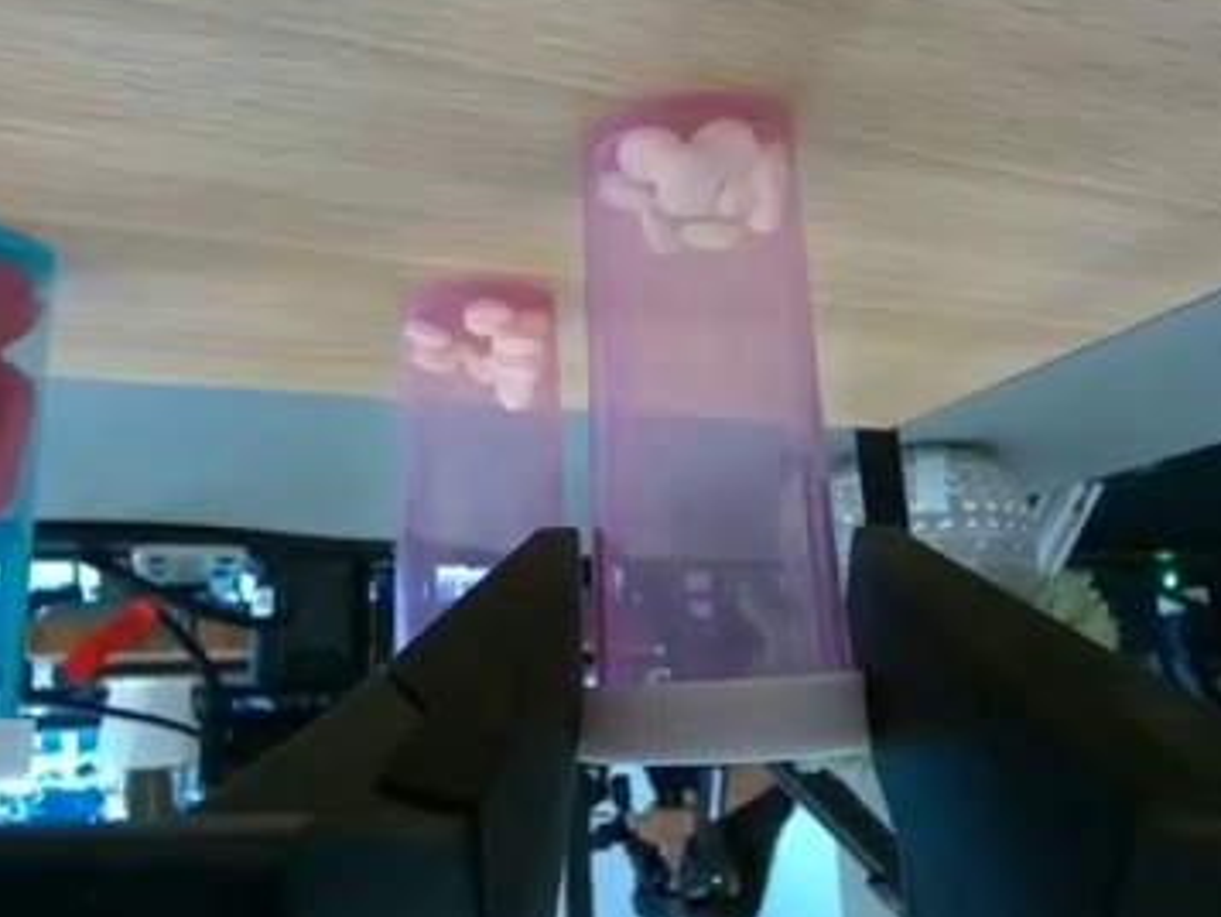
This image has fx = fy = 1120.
- how long is the pink bottle @ (730, 689) actually, not in the image
- 6.3 cm
- distance from camera to the pink bottle @ (730, 689)?
- 9.3 cm
- With the gripper opened to 1.1 cm, will the pink bottle @ (730, 689) fit between the fingers?
- No
